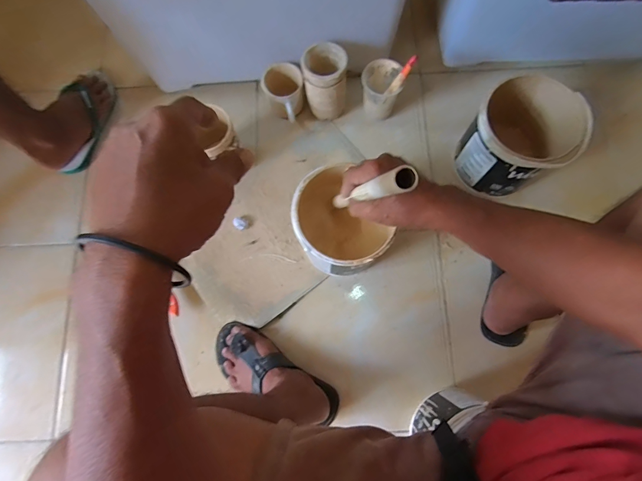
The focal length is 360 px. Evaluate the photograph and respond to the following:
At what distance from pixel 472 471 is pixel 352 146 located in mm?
663

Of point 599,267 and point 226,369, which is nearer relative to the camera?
point 599,267

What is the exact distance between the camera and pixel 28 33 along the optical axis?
797 mm

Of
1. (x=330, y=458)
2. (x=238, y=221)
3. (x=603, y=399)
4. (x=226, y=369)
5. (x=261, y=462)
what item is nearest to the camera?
(x=261, y=462)

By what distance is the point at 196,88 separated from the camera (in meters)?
0.874

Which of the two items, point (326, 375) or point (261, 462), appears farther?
point (326, 375)

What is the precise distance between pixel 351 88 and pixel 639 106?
2.081ft

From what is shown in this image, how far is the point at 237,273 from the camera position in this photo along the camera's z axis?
763mm

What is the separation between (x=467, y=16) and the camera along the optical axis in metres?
0.786

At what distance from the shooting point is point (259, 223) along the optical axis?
797mm

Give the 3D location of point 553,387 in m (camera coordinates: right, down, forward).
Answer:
(0.263, 0.166, 0.405)

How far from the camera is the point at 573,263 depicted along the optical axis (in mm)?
345

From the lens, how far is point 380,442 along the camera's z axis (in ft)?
1.264

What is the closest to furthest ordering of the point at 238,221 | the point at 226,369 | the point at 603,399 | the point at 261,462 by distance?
the point at 261,462 → the point at 603,399 → the point at 226,369 → the point at 238,221

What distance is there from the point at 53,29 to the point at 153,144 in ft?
2.976

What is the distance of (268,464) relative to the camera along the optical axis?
0.993ft

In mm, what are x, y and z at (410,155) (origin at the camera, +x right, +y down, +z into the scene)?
(206, -195, 825)

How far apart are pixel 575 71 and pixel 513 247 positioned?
730mm

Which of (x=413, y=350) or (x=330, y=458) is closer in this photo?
(x=330, y=458)

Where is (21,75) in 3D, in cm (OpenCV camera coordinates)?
(-68.5, -37.8, 82.0)

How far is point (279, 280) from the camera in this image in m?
0.769

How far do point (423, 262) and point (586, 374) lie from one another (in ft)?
1.303

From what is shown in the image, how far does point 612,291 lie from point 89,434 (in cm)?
41.0
